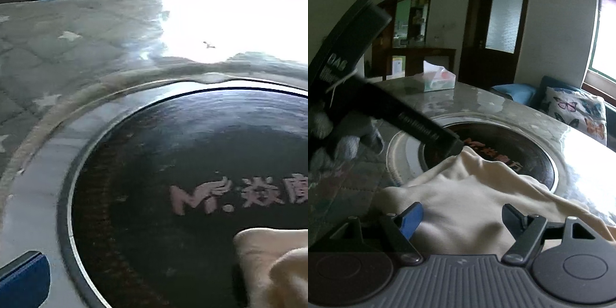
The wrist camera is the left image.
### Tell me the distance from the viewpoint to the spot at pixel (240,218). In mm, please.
The camera is 235 millimetres from the spot at pixel (240,218).

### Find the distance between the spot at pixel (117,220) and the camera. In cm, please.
Roughly 23.7 centimetres.

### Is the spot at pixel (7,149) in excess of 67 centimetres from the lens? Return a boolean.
False

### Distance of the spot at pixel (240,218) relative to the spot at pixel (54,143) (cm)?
About 13.5 centimetres, straight-line.

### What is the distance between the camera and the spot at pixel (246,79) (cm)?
That's 34.7 centimetres.

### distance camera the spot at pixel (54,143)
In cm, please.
It's 28.9 centimetres away.

